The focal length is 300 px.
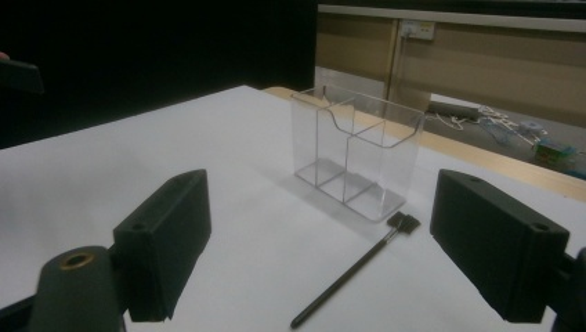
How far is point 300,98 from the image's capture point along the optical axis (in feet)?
1.076

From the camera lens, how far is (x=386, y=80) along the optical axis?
165.2 cm

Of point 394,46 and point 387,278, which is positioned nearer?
point 387,278

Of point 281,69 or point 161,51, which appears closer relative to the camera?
point 161,51

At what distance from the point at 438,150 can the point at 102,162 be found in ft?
1.586

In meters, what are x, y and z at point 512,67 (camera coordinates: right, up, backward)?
(0.927, 0.416, -1.257)

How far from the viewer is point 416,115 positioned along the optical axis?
27.8 cm

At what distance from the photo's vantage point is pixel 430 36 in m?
1.404

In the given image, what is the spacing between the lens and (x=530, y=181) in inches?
15.40

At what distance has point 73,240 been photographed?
0.283 metres

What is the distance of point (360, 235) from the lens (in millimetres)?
284

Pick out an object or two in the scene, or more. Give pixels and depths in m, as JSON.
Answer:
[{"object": "brush", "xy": [353, 270], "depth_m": 0.249}]

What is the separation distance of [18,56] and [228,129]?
0.392m

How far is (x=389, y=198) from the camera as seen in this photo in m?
0.290

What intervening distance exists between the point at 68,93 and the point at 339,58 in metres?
1.500

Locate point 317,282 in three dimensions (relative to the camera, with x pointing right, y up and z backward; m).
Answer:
(0.020, -0.094, -0.241)

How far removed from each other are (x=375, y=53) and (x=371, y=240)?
1.549 metres

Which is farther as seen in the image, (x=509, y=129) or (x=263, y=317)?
(x=509, y=129)
